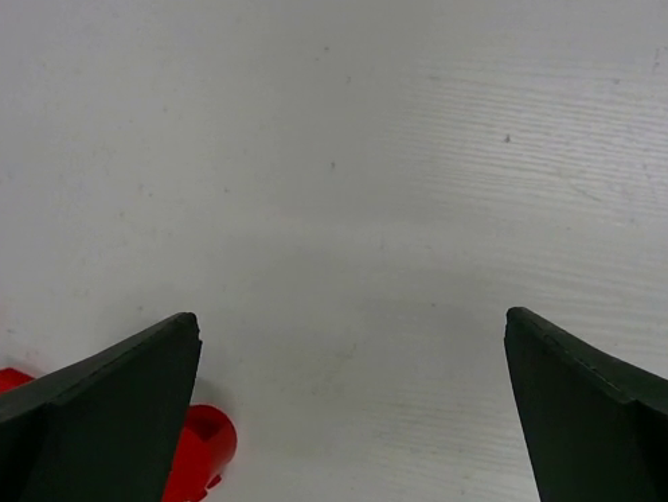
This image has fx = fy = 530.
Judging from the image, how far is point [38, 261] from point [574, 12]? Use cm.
31.9 centimeters
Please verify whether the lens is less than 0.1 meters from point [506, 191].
No
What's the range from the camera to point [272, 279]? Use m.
0.285 meters
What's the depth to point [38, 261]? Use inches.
12.6 inches
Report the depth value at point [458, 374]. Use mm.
263 millimeters
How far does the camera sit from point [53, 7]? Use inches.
12.1 inches
